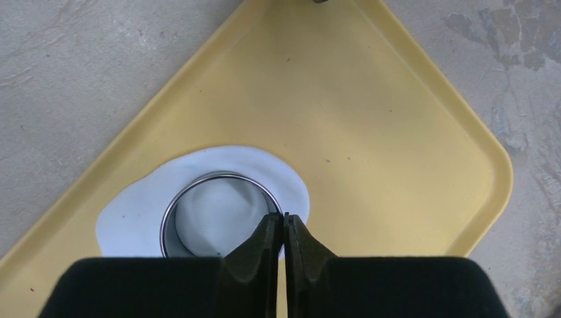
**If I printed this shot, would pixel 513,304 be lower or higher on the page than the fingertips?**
Lower

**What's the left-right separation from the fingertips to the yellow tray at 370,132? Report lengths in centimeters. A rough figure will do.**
Right 6 centimeters

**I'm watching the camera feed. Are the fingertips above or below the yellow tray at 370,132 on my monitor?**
Below

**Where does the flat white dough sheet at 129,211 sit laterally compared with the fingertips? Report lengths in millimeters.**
Left 86 millimeters

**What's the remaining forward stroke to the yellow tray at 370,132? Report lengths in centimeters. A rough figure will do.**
6 centimeters

